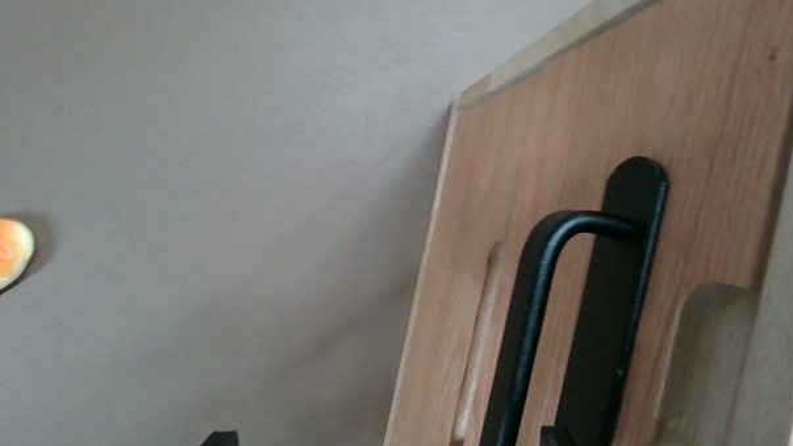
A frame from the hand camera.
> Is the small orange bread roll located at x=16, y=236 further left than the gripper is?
yep
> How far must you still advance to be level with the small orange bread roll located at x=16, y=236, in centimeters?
17.5 centimeters
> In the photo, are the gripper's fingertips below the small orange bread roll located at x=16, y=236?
yep
